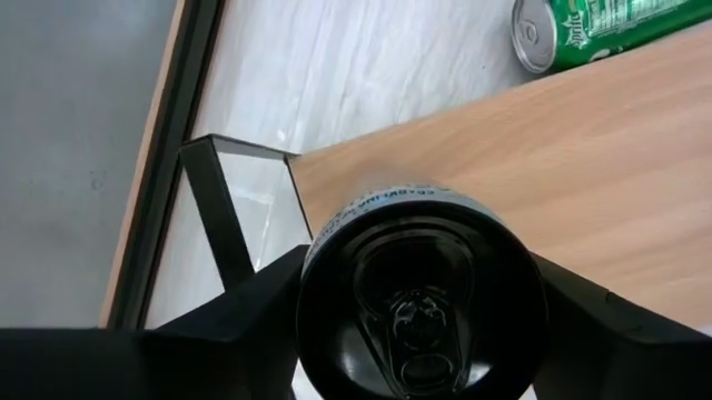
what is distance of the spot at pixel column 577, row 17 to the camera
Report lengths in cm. 21.3
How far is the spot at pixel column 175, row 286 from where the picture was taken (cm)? 30.5
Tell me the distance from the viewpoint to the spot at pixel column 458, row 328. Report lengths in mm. 76
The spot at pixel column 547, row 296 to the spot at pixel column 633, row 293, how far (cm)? 22.6
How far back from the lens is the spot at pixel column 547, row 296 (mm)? 74
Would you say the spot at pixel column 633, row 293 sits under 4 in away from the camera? No.
